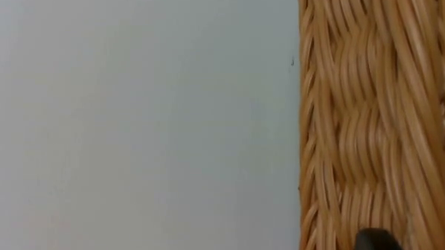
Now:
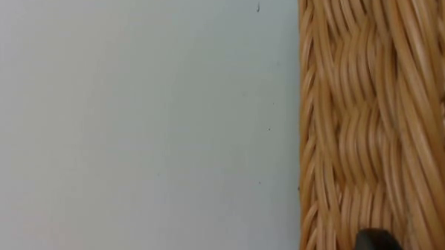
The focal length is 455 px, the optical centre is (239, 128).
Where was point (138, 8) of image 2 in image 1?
[183, 64]
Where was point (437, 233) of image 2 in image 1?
on the gripper
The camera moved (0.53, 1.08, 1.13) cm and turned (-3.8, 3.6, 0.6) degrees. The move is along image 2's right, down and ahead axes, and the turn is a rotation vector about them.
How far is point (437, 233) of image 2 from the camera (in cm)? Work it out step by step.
Same point in image 1: it moves with the camera, so can't triangulate
Depth ≈ 10.4 cm
